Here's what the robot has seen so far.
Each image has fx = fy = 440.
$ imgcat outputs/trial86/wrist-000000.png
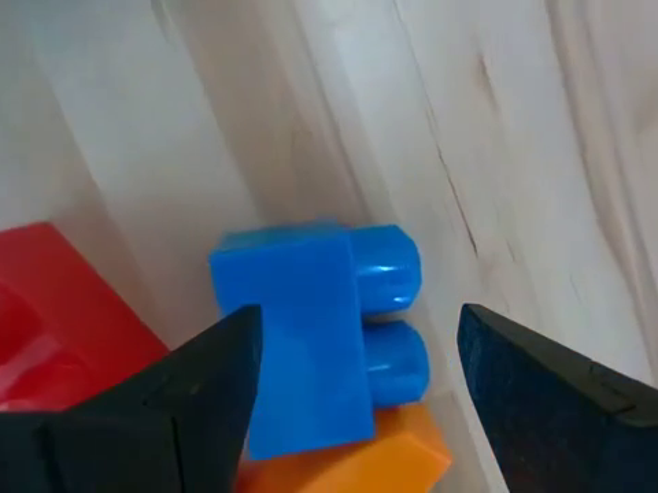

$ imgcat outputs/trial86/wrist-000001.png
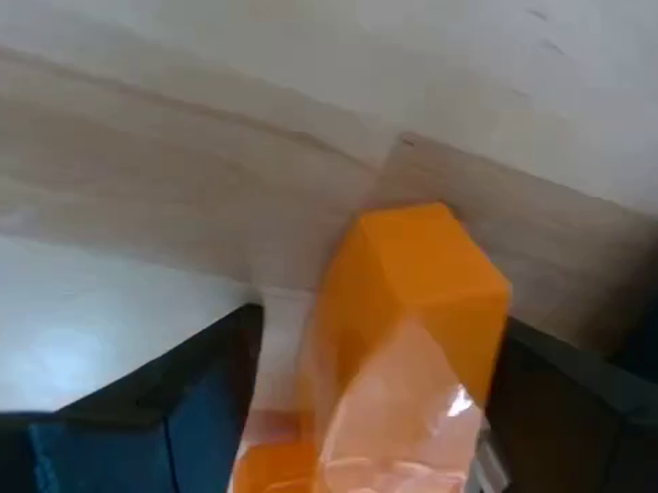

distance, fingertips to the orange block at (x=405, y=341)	0.04 meters
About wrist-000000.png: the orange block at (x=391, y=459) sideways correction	0.01 meters to the right
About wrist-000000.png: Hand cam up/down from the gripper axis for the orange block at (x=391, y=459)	down
